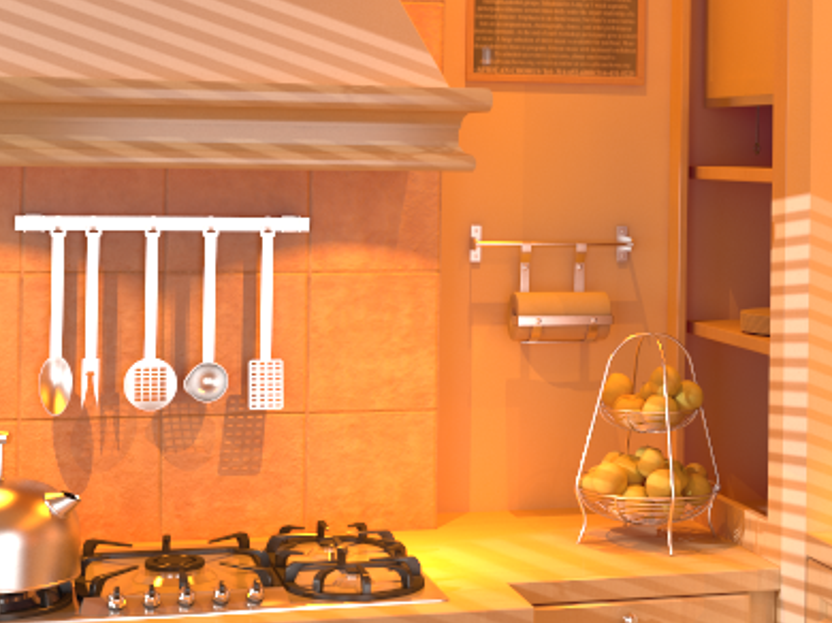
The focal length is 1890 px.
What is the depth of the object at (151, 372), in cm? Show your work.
Edges: (158, 230), (134, 407)
Actual size ~ 31.2 cm
Size in the image = sqrt((158 - 134)**2 + (407 - 230)**2) = 179 px
Depth = focal length * actual size / size in the image = 1890 * 31.2 / 179 = 329.4 cm
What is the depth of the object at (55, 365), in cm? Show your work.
Edges: (56, 229), (55, 416)
Actual size ~ 32.2 cm
Size in the image = sqrt((56 - 55)**2 + (416 - 229)**2) = 187 px
Depth = focal length * actual size / size in the image = 1890 * 32.2 / 187 = 325.4 cm
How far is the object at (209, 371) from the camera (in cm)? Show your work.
Edges: (205, 231), (205, 405)
Actual size ~ 30.8 cm
Size in the image = 405 - 231 = 174 px
Depth = focal length * actual size / size in the image = 1890 * 30.8 / 174 = 334.6 cm
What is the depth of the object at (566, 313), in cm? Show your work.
Edges: (509, 316), (612, 316)
Actual size ~ 19.9 cm
Size in the image = 612 - 509 = 103 px
Depth = focal length * actual size / size in the image = 1890 * 19.9 / 103 = 365.2 cm
